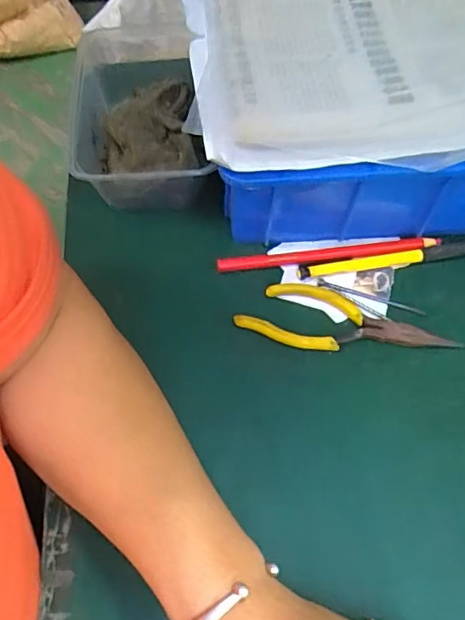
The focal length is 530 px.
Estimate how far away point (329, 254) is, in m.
0.381
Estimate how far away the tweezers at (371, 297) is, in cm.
37.1
